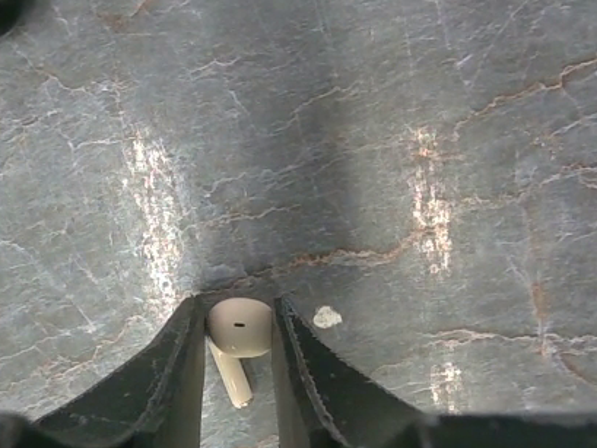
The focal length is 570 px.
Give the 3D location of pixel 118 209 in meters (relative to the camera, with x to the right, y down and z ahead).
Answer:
(-0.048, -0.004, 0.149)

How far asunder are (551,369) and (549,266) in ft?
0.092

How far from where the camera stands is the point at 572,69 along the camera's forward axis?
0.452 ft

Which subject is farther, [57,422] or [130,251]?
[130,251]

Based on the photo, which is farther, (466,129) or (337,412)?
(466,129)

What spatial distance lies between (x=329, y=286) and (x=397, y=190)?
0.030 metres

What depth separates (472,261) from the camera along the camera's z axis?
0.148 m

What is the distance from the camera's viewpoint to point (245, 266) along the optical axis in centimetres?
15.0

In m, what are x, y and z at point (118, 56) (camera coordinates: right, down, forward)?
(-0.045, -0.042, 0.141)

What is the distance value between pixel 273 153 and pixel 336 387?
7.1 centimetres

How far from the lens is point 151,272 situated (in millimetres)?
152

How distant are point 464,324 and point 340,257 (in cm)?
3.7

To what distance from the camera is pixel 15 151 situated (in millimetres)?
147

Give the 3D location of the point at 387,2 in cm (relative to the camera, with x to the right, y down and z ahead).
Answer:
(2.1, -5.2, 13.6)

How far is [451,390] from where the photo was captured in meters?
0.155

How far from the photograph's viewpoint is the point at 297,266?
0.492 ft

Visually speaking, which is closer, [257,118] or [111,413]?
[111,413]

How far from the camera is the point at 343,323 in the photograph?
152mm

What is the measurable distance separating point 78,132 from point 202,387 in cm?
7.4

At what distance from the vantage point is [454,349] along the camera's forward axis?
153 millimetres

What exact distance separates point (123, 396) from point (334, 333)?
79 millimetres
